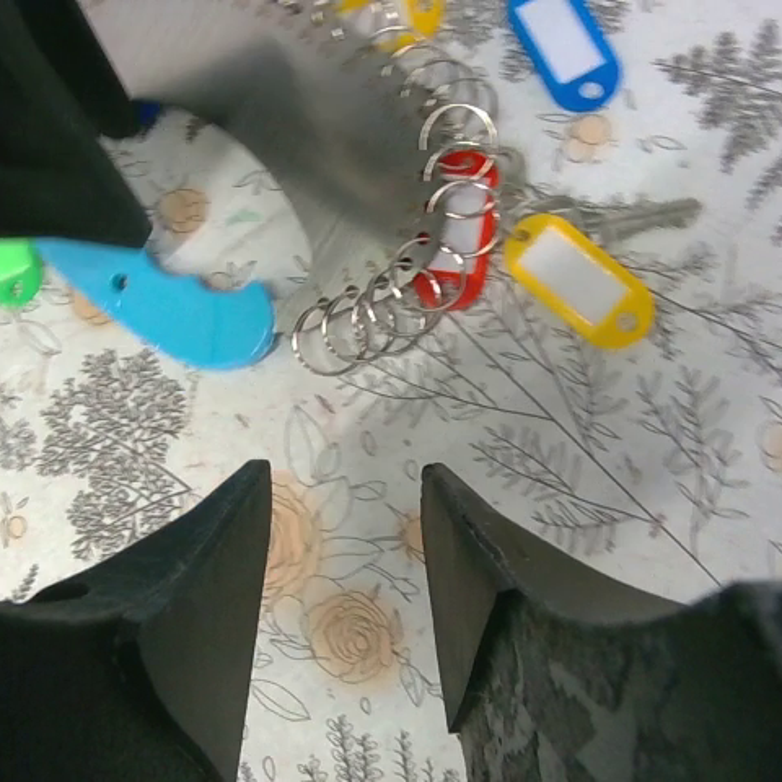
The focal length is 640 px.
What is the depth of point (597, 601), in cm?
7.2
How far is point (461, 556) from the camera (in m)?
0.094
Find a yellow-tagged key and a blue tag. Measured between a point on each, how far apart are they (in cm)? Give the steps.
Yellow-tagged key: pixel (549, 256), depth: about 19.1 cm
Blue tag: pixel (557, 31), depth: about 19.7 cm
Offset in the image plane: about 7.2 cm
Depth offset = 19.7 - 19.1 = 0.6 cm
Distance = sqrt(offset in the image plane^2 + depth offset^2) = sqrt(7.2^2 + 0.6^2) = 7.2 cm
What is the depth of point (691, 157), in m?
0.186
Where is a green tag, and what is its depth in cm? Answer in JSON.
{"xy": [10, 264], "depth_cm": 23.2}
